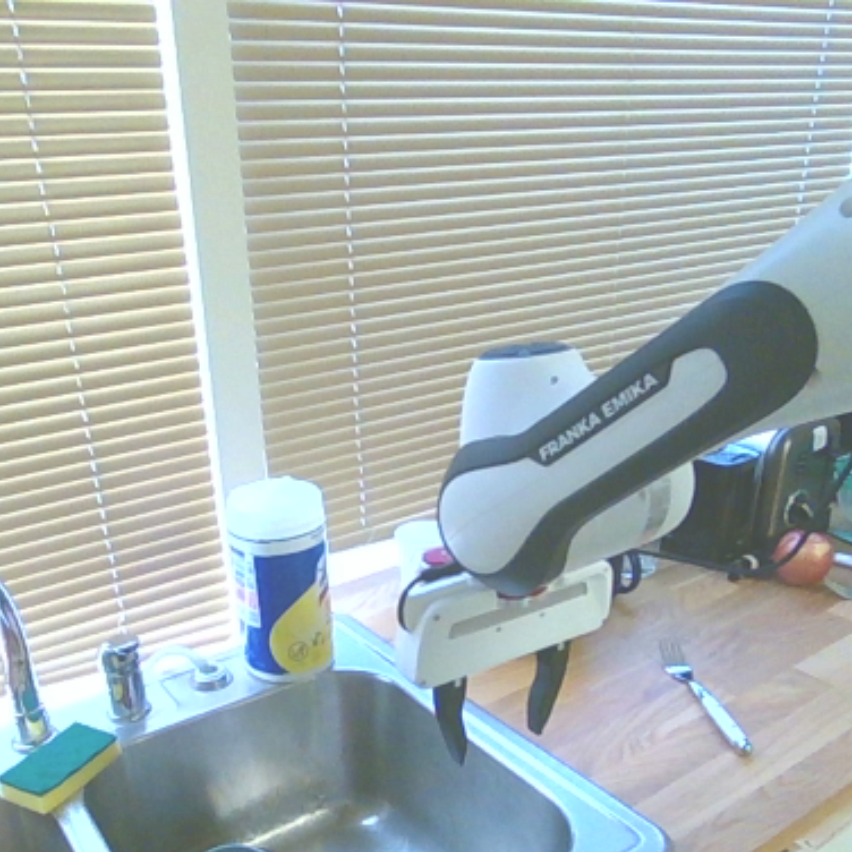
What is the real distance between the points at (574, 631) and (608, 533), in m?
0.223
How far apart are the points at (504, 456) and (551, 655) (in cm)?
29.7
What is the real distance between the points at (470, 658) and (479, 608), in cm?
4.3
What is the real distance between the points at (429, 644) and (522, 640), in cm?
9.3
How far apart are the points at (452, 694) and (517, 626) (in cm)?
7.7
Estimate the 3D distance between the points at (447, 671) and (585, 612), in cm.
14.0
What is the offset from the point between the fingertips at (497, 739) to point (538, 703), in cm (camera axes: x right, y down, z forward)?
3.7, -3.1, 0.3
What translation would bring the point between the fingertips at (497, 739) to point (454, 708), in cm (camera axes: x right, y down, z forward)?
-4.6, -3.8, -5.6
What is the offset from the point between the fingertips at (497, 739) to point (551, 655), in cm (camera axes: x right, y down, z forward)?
4.2, -7.7, -2.4
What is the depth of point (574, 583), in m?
0.746
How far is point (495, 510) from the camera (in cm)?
53.5
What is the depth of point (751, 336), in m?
0.412
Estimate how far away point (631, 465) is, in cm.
46.8
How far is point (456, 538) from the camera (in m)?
0.563
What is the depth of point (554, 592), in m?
0.739
